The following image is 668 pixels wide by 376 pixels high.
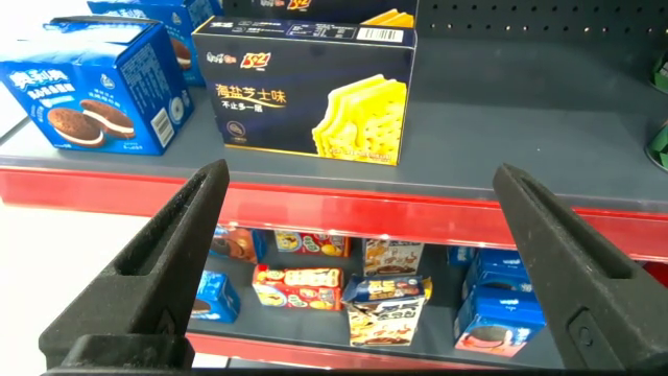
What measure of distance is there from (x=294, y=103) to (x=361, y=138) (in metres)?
0.06

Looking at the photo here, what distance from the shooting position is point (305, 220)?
0.27 metres

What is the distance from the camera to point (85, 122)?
273 millimetres

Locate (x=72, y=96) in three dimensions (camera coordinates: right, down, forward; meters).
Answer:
(-0.195, -0.074, 0.255)

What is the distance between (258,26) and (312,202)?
129 mm

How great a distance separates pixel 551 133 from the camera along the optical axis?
0.30m

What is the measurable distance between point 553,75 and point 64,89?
44.8 cm

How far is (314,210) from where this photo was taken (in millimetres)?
268

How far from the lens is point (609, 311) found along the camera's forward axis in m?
0.07

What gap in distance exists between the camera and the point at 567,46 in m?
0.40

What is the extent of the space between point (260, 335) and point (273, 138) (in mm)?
391

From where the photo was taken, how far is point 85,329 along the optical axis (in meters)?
0.07

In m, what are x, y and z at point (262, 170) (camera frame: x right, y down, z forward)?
(-0.056, -0.019, 0.272)

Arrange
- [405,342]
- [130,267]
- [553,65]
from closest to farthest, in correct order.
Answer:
[130,267], [553,65], [405,342]

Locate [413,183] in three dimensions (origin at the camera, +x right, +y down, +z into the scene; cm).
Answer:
(6.2, -0.9, 26.0)

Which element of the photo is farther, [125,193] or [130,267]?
[125,193]

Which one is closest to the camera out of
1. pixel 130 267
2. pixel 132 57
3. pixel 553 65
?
pixel 130 267

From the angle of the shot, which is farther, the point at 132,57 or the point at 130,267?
the point at 132,57

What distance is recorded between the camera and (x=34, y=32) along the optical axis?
0.27 metres

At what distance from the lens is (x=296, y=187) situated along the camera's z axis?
0.27 meters

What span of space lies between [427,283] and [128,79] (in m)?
0.39

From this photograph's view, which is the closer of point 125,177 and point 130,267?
point 130,267

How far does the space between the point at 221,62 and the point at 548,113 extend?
0.953 feet
